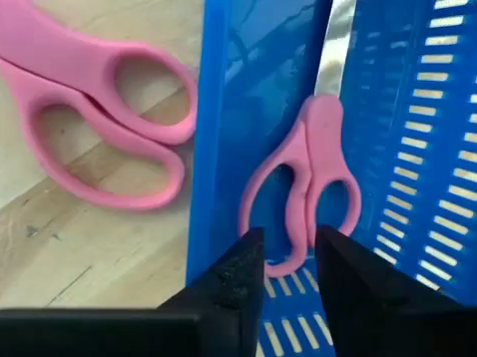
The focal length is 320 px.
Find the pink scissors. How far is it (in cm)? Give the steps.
Pixel: (56, 64)
Endpoints: (42, 165), (90, 38)
Size in the image = √((90 - 42)² + (165 - 38)²) = 136 px
True size ≈ 4.4 cm
Distance = focal length · true size / size in the image = 320 · 4.4 / 136 = 10.4 cm
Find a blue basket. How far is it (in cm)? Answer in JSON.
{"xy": [455, 84], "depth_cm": 12.8}
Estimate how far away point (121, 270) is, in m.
0.132
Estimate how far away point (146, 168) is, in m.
0.121
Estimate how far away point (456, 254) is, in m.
0.134
